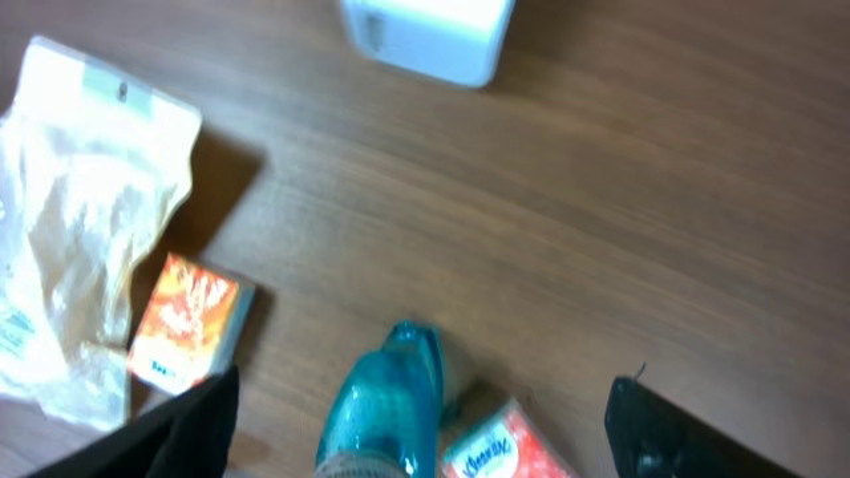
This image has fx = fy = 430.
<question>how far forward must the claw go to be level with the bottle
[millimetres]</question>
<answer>Projected onto the approach axis, the distance from the fingertips to the bottle comes to 27 millimetres.</answer>
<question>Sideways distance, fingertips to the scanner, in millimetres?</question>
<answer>Taken left-right from the claw, the scanner is located 3 millimetres right.</answer>
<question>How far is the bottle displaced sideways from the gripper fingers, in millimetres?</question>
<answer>To line the gripper up with the bottle, it needs to move 9 millimetres left.</answer>
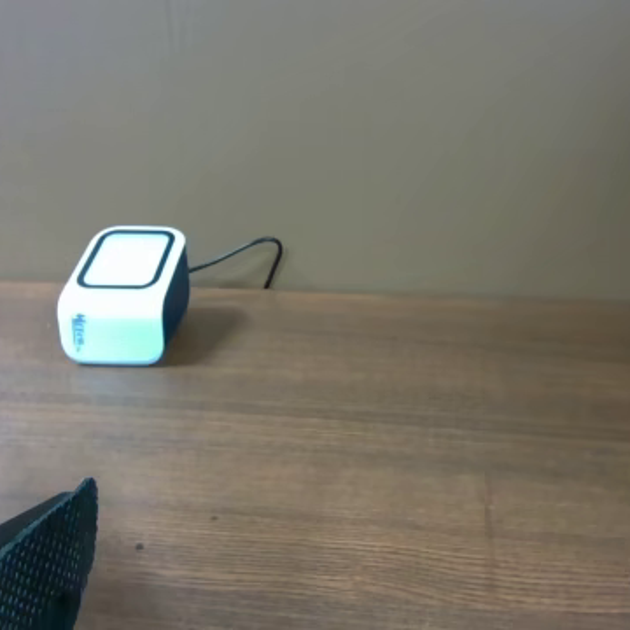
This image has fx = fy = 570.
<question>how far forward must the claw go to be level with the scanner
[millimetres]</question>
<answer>Projected onto the approach axis, the distance from the fingertips to the scanner comes to 363 millimetres.</answer>
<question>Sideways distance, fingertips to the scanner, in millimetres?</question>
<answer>Taken left-right from the claw, the scanner is located 202 millimetres left.</answer>
